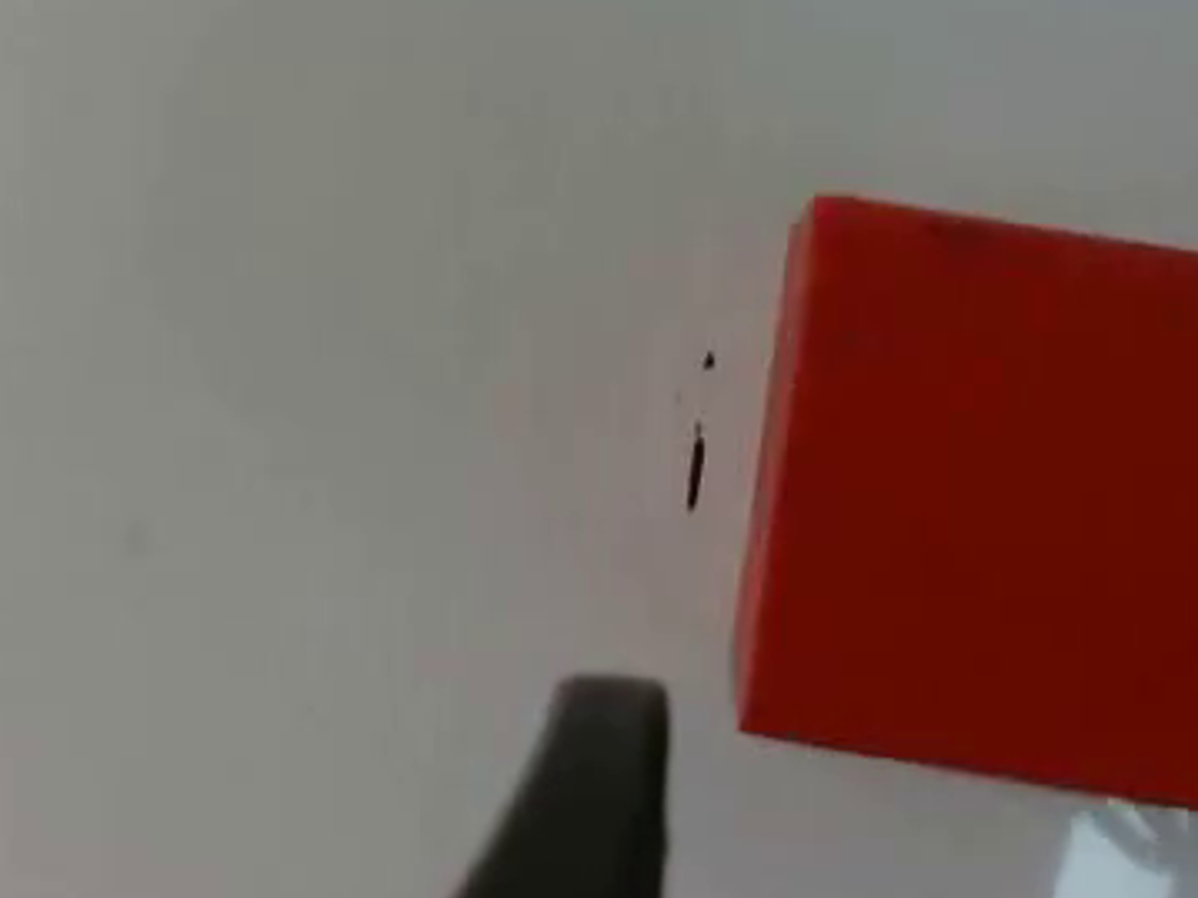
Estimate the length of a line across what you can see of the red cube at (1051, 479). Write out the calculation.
Physical size ≈ 4.7 cm
Edge pixels: (1007, 772), (1089, 237)
Size in the image = √((1089 − 1007)² + (772 − 237)²) = 541 px
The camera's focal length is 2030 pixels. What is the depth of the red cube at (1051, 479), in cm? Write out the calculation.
Depth = focal length × physical size / size in the image = 2030 × 4.7 / 541 = 17.6 cm
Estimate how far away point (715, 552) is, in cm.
23.2
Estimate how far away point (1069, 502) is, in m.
0.178
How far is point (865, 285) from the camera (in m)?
0.181
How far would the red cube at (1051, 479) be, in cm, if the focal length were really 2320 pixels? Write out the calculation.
Depth = focal length × physical size / size in the image = 2320 × 4.7 / 541 = 20.2 cm
